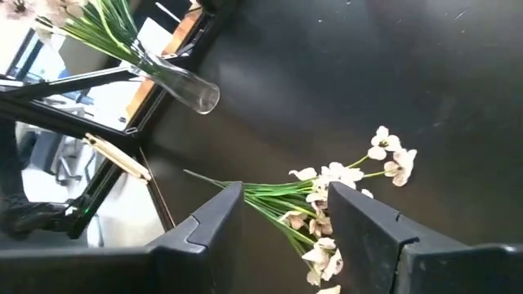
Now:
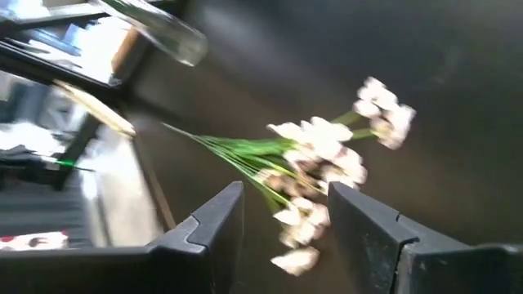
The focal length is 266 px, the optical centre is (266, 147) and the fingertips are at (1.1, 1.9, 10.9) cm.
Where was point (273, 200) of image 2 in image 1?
[293, 238]
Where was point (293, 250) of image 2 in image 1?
[319, 288]
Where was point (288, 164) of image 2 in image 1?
[308, 205]
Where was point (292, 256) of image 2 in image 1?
[318, 293]
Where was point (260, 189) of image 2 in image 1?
[280, 228]
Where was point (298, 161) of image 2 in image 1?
[316, 201]
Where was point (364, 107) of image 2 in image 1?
[373, 150]
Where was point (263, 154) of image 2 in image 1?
[282, 196]
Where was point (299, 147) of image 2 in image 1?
[317, 189]
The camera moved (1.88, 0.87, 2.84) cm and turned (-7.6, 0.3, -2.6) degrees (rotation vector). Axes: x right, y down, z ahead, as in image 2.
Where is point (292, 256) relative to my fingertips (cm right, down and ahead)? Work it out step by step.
In image 1: (318, 293)
Lens distortion: small
Without the rotation = (318, 293) rotated by (7.6, -0.3, 2.6) degrees = (308, 252)
Disparity in x = 308 - 292 = 16 px
Pixels from centre = 308 - 266 = 42 px
Depth = (focal length * move right - pixels from centre * move ahead) / disparity = (266 * 1.88 - 42 * 2.84) / 16 = (500.08 - 119.28) / 16 = 380.8 / 16 = 23.8 cm
Right of the camera = (x - centre x) * depth / focal length = (292 - 266) * 23.8 / 266 = 2.3 cm
Down from the camera = (y - centre y) * depth / focal length = (256 - 147) * 23.8 / 266 = 9.8 cm
From the fingertips = (right, down, depth) - fingertips = (2.3, 9.8, 23.8) - (1.1, 1.9, 10.9) = (1.2, 7.9, 12.9) cm
Is that point where the fingertips would close? no
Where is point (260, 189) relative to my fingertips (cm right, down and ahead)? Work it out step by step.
In image 1: (280, 228)
Lens distortion: small, but the point shifts too little to triangulate reliably
Estimated depth ~ 29.2 cm
Right of the camera = (x - centre x) * depth / focal length = (260 - 266) * 29.2 / 266 = -0.7 cm
Down from the camera = (y - centre y) * depth / focal length = (189 - 147) * 29.2 / 266 = 4.6 cm
From the fingertips = (right, down, depth) - fingertips = (-0.7, 4.6, 29.2) - (1.1, 1.9, 10.9) = (-1.8, 2.7, 18.3) cm
Is that point where the fingertips would close? no
